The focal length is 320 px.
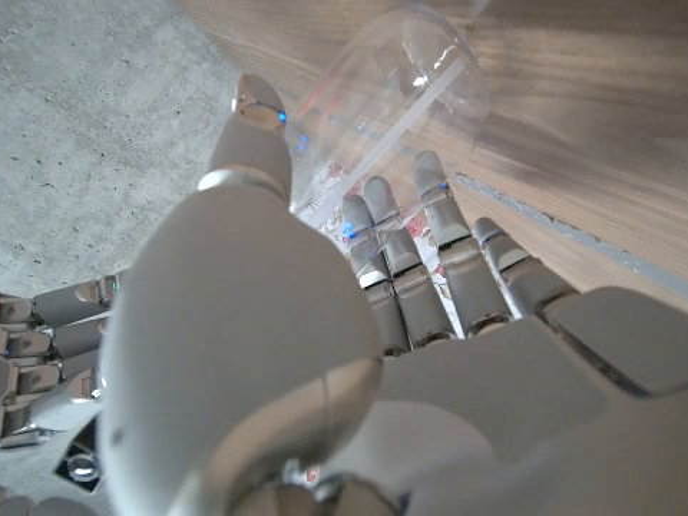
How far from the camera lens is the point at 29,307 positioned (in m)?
0.20

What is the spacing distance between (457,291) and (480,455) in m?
0.08

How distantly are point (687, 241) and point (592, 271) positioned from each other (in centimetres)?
10.0

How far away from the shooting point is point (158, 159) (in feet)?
2.43

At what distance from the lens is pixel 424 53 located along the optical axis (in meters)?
0.13

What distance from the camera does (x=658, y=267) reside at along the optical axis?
16.0 cm

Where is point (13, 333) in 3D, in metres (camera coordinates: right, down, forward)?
(-0.186, 0.040, 0.198)

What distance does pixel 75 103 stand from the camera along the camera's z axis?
63.8 cm

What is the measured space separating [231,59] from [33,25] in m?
0.29

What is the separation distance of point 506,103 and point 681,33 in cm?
7.5

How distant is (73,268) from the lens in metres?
0.77

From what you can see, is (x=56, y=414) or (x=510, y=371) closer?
(x=510, y=371)

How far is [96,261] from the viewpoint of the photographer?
2.568 feet

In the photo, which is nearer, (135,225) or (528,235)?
(528,235)

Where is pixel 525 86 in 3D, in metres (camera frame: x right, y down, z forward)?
(0.078, -0.067, 0.132)

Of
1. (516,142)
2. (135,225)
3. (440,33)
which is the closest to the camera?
(440,33)

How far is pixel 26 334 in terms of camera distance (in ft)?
0.66

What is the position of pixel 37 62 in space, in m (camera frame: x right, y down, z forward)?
(-0.511, -0.302, 0.592)

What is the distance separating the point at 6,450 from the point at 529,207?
0.33 metres

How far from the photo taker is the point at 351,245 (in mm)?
140

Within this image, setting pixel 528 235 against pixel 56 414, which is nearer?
pixel 56 414

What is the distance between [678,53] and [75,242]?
0.94m

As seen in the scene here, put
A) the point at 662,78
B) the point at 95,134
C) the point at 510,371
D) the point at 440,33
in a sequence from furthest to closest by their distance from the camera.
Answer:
the point at 95,134
the point at 440,33
the point at 662,78
the point at 510,371
